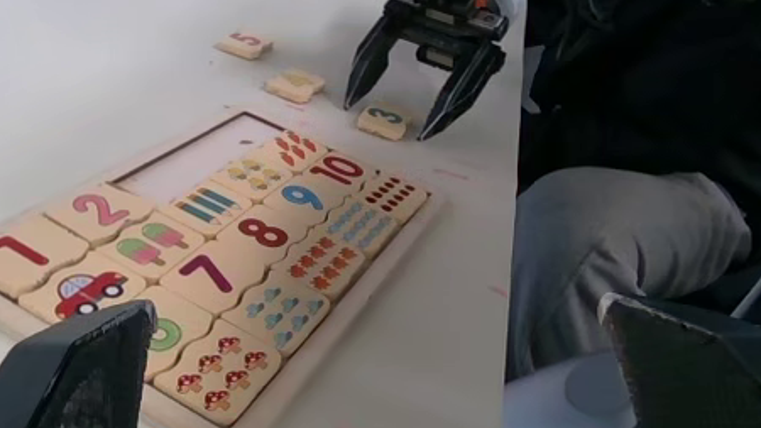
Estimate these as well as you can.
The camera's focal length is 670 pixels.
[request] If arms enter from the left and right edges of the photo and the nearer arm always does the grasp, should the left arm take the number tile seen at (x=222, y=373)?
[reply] yes
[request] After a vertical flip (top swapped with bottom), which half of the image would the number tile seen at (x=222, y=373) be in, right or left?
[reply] left
